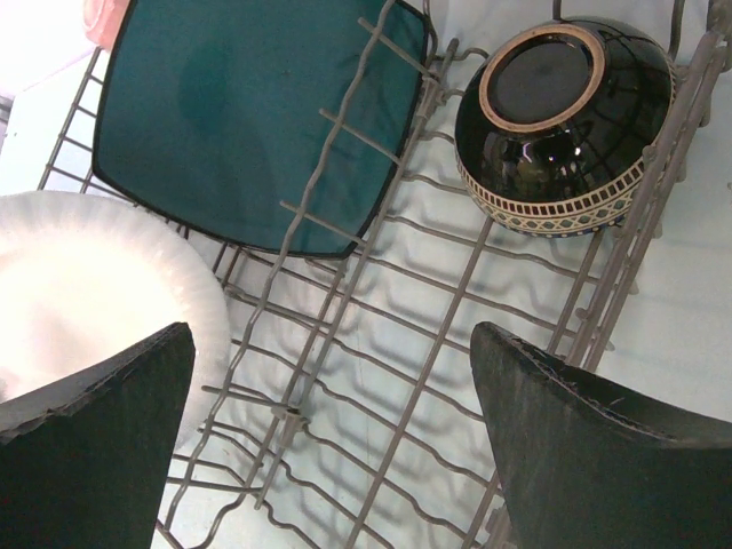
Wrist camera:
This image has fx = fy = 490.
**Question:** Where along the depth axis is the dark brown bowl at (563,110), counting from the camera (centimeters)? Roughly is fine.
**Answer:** roughly 21 centimeters

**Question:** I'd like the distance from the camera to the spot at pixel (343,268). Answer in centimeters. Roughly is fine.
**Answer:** roughly 33 centimeters

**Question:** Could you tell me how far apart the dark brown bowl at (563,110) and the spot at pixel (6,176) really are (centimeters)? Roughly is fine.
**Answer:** roughly 76 centimeters

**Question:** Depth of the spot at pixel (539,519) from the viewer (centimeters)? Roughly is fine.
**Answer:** roughly 10 centimeters

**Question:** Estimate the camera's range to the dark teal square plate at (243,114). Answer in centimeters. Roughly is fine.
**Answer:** roughly 30 centimeters

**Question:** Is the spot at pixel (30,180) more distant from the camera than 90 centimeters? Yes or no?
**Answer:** no

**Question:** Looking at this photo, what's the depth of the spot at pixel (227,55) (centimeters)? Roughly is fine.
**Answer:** roughly 29 centimeters

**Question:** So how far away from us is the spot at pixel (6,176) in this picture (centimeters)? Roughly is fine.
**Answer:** roughly 67 centimeters

